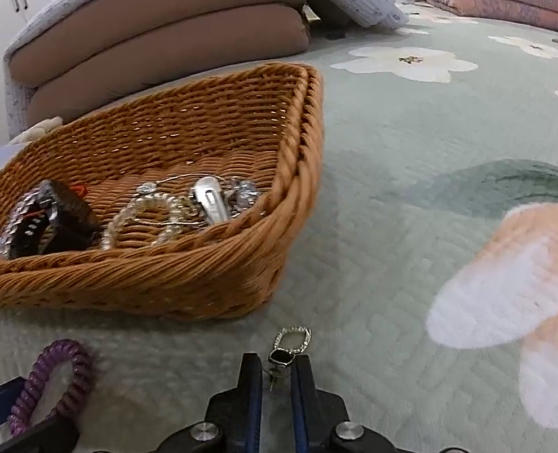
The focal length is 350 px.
Query: distance from camera to the silver clip at (209, 202) in meters? Digits only.
Result: 0.175
Query: distance from camera to point (168, 143) in meters? Digits only.
Result: 0.252
Query: distance from camera to the small earring at (280, 355) in meters? Digits only.
Result: 0.125
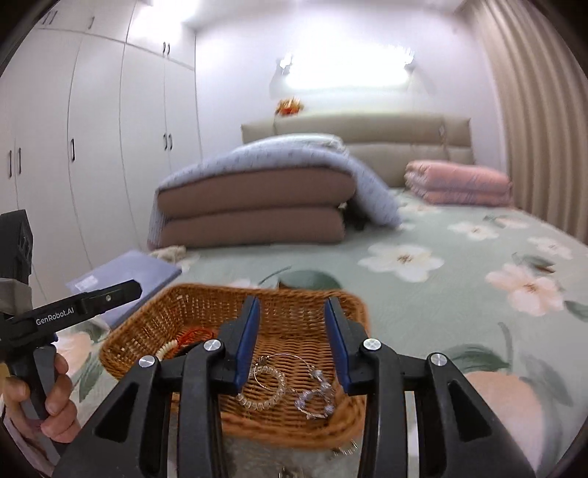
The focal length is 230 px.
Query: distance from camera to the beige headboard at (386, 136) in meters? Digits only.
Result: 1.421
Query: distance from camera to the green floral bedsheet at (459, 279) in meters? Digits only.
Result: 0.348
Query: distance from camera to point (160, 171) in meters? Digits only.
Result: 1.415
